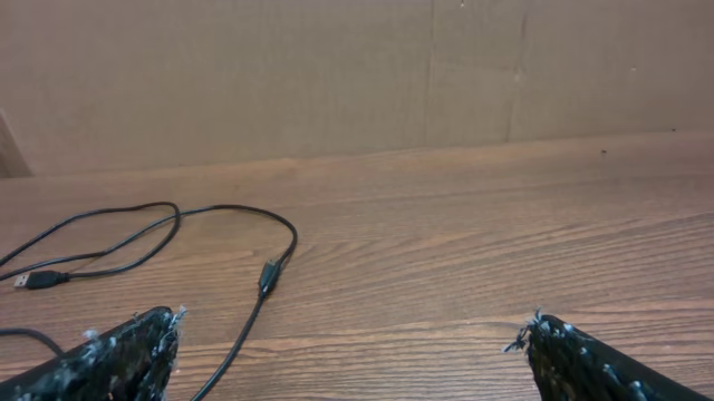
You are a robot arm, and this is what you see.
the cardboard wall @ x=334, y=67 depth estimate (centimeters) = 56.2
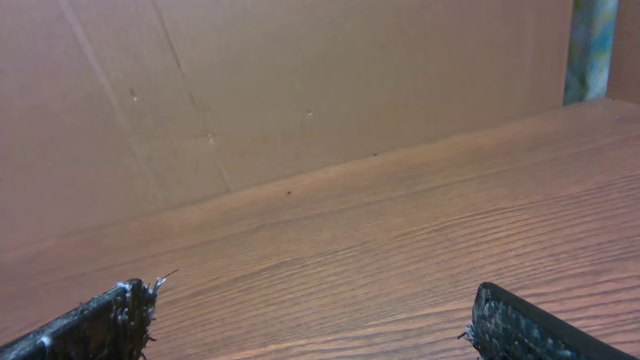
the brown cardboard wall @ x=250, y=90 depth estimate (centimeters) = 57.6
